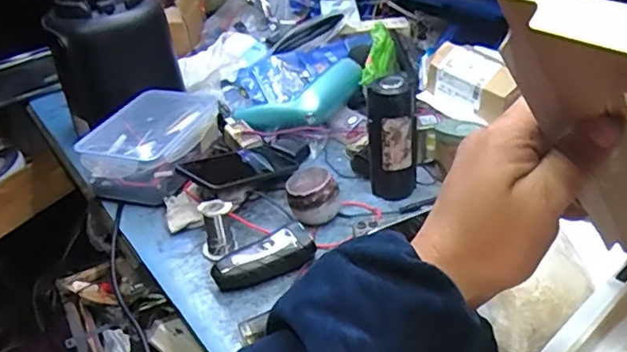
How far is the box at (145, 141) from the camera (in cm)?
87.6
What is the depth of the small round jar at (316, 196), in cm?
73.2
